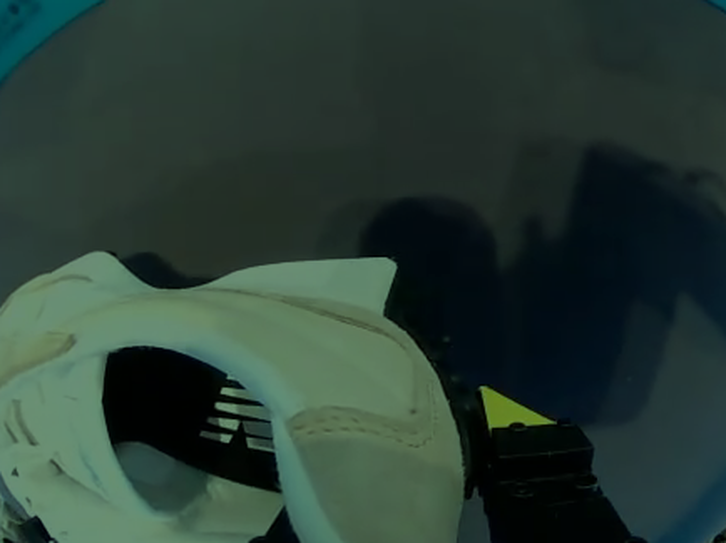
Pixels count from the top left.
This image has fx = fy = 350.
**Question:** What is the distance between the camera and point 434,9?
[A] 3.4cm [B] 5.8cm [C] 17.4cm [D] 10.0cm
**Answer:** C

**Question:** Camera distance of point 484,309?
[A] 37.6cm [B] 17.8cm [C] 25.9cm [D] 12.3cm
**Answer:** B

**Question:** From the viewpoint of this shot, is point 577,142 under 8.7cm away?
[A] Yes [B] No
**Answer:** B

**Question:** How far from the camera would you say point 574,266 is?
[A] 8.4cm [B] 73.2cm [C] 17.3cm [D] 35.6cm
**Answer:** C

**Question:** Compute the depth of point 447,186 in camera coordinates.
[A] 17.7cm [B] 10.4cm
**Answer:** A

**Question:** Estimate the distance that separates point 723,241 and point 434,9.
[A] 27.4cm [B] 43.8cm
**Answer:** A

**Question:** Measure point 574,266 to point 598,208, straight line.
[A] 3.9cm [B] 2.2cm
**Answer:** A

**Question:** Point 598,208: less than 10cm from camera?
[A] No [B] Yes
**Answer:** A

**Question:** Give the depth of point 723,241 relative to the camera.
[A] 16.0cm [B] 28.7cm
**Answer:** A

